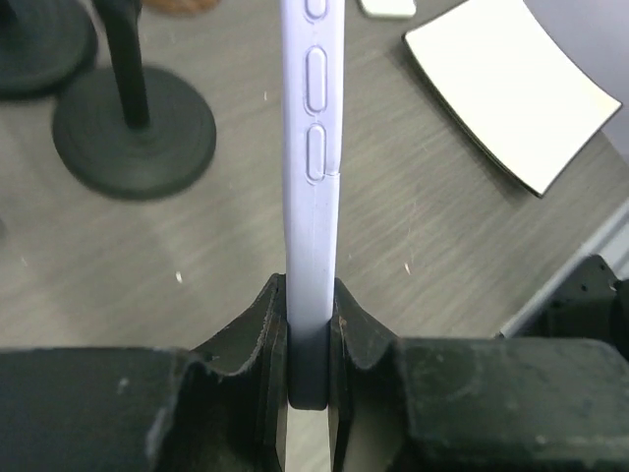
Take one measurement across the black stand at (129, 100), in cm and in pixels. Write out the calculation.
Physical size ~ 9.9 cm
Endpoints: (57, 148), (170, 74)
Size in the image = sqrt((170 - 57)**2 + (148 - 74)**2) = 135 px
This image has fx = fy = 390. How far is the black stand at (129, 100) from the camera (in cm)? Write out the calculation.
Distance from the camera = focal length * physical size / size in the image = 390 * 9.9 / 135 = 28.6 cm
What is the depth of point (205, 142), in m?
0.293
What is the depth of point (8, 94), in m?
0.261
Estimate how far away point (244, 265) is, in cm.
28.9
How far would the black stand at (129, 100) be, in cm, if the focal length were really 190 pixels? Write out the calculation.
Distance from the camera = focal length * physical size / size in the image = 190 * 9.9 / 135 = 13.9 cm
